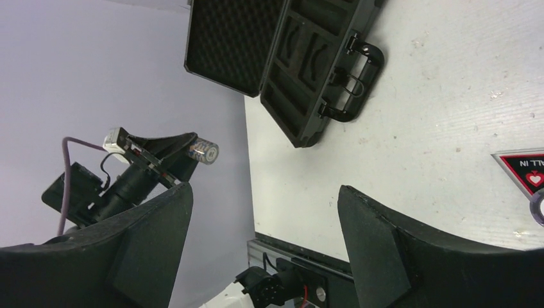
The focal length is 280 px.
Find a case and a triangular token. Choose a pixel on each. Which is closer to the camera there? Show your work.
Case: at (276, 48), depth ≈ 61.9 cm
Triangular token: at (522, 163), depth ≈ 29.2 cm
Compare the depths: 29.2 < 61.9
Closer to the camera: triangular token
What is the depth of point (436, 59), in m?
0.369
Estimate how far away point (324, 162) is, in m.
0.576
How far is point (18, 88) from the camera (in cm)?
66.6
